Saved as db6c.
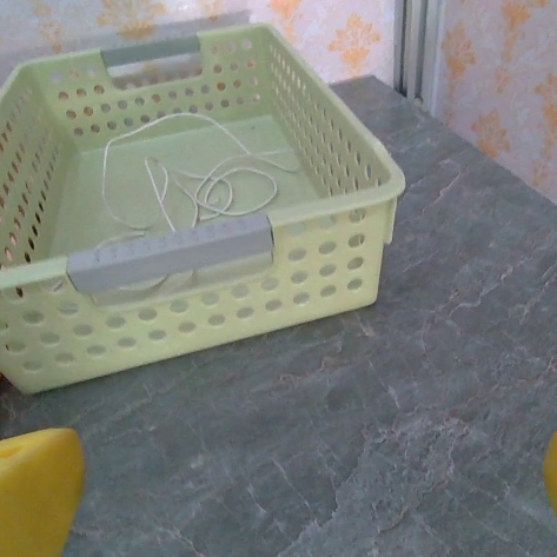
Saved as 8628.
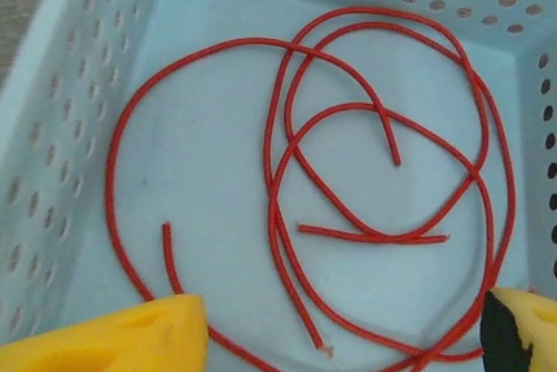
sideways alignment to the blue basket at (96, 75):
left: 0.084 m
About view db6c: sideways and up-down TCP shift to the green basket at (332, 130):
right: 0.011 m; up: 0.032 m
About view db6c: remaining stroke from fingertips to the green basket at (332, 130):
0.219 m
